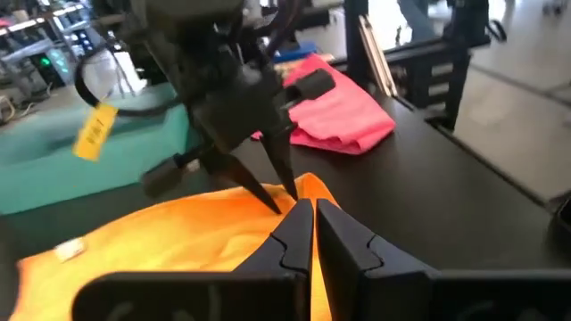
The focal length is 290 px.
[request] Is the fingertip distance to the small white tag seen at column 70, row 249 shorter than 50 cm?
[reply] yes
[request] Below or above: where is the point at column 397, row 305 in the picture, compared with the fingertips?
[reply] below
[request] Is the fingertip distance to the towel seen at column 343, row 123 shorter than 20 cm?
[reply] no
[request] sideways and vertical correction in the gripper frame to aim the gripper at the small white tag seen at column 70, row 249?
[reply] 23.0 cm left / 12.4 cm down
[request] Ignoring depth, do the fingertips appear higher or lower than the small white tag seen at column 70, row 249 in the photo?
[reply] higher
